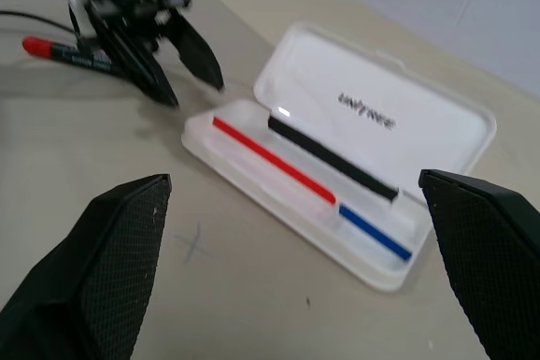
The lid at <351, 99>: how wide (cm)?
8.9
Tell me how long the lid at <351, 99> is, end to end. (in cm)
18.5
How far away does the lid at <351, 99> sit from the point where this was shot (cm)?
30.1
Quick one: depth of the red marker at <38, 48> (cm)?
34.8
